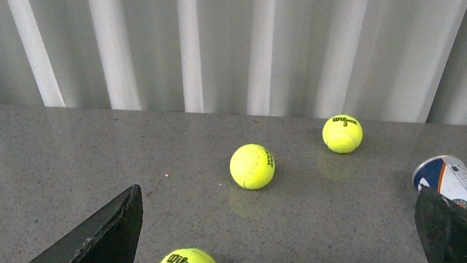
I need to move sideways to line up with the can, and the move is 9.6 in to the right.
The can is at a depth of 16.6 in.
